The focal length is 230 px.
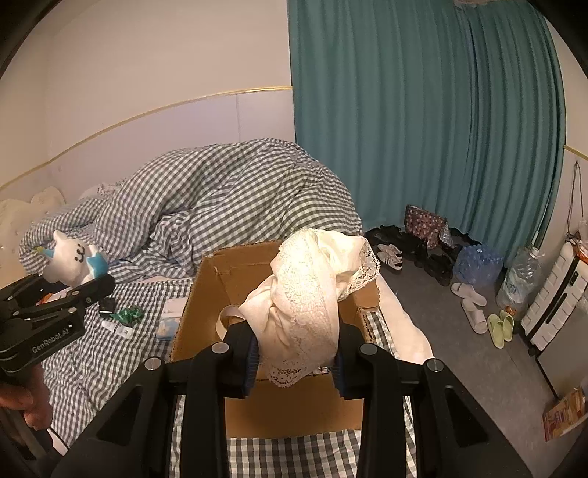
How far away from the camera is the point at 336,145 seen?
1385 millimetres

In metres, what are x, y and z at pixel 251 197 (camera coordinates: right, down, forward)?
(-0.106, -0.123, 0.556)

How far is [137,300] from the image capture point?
518mm

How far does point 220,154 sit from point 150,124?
100.1cm

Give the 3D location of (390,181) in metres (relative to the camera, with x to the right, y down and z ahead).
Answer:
(0.751, -0.507, 1.603)

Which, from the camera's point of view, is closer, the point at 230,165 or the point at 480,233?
the point at 230,165

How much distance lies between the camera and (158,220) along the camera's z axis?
536mm

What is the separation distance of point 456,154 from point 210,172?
1936 mm

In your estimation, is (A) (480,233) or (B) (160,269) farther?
(A) (480,233)

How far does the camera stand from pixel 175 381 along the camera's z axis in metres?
0.062

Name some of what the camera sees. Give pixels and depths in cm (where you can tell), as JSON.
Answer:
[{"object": "box", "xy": [294, 405], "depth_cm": 19.4}, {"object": "cream lace cloth", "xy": [309, 294]}, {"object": "small blue-white packet", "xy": [167, 325], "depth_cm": 42.4}]

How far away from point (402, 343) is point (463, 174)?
196.5cm

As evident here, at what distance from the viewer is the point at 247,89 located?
42.38 inches

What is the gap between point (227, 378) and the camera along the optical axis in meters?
0.067

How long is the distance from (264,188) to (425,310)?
3.801 feet

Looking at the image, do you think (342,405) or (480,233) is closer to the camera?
(342,405)

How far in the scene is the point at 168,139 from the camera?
1146mm

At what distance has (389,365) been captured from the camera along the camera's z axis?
0.066m
